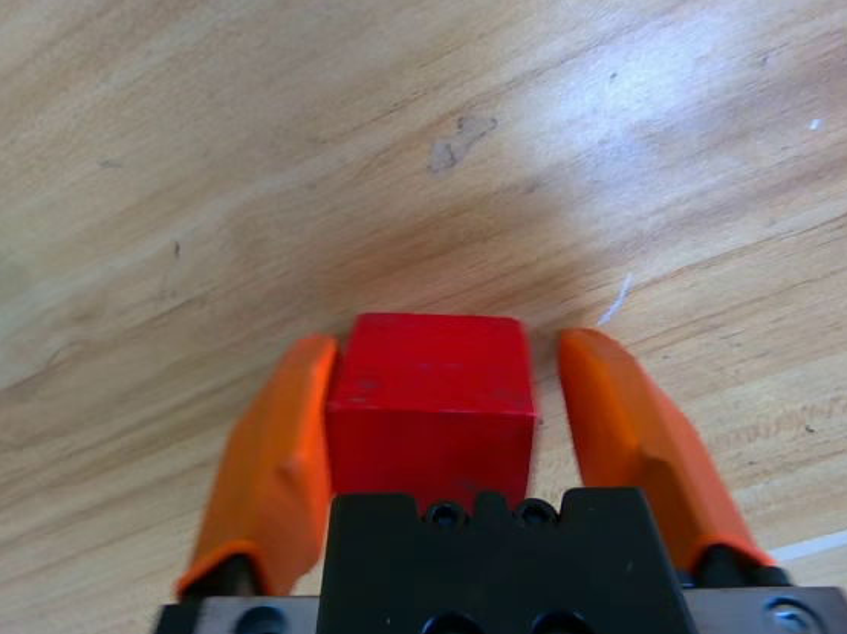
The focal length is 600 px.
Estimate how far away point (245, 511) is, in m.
0.094
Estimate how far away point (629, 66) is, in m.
0.120
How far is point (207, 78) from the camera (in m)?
0.126
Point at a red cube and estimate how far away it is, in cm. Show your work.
Location: (430, 402)
Opposite edges: (326, 407), (537, 416)
Apparent size = sqrt((537 - 326)**2 + (416 - 407)**2) = 211 px
Physical size ~ 4.0 cm
Depth = focal length * physical size / apparent size = 600 * 4.0 / 211 = 11.4 cm
